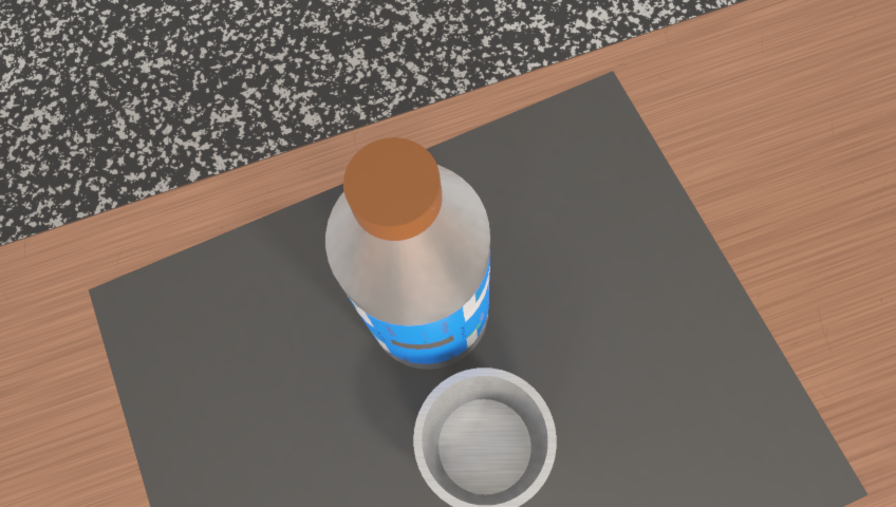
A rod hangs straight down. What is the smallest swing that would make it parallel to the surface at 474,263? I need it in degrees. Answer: 29°
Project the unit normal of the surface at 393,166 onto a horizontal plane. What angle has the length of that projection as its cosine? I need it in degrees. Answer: 90°
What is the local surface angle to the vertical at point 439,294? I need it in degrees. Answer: 29°
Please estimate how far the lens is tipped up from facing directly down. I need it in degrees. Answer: 19°
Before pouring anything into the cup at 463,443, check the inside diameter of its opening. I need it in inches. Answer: 2 inches
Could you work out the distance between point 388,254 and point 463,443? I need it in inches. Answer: 6 inches
